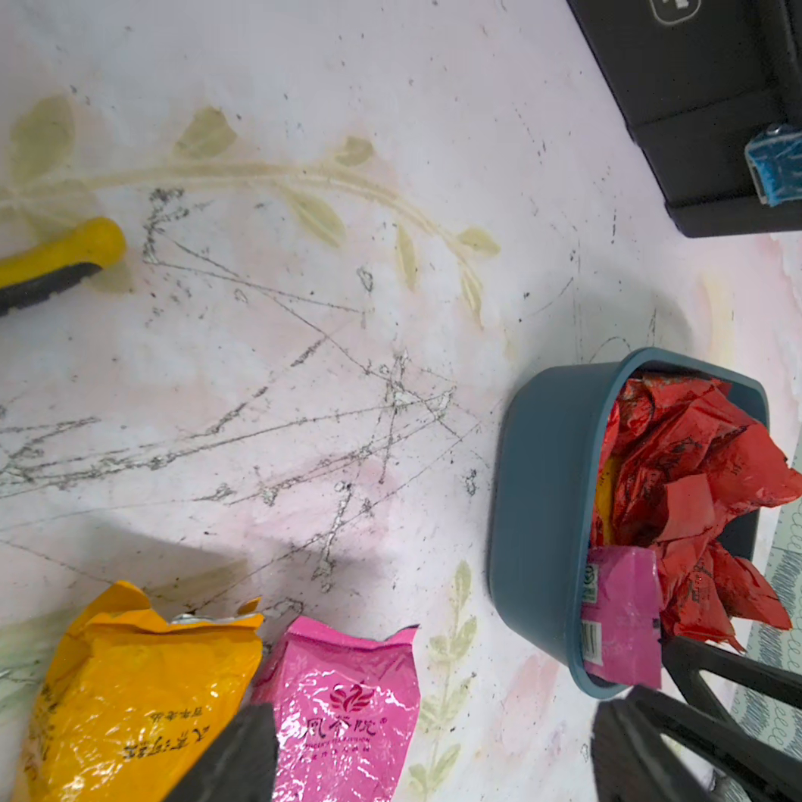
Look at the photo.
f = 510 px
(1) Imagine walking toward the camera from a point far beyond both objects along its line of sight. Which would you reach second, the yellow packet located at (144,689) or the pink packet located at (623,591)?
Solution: The yellow packet.
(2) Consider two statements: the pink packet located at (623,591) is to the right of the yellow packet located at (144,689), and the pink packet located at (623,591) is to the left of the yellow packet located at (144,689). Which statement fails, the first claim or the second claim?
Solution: The second claim.
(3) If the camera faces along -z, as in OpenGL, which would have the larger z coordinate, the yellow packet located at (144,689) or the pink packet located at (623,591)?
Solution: The yellow packet.
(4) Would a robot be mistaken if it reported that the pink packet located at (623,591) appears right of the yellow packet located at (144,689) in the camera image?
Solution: No.
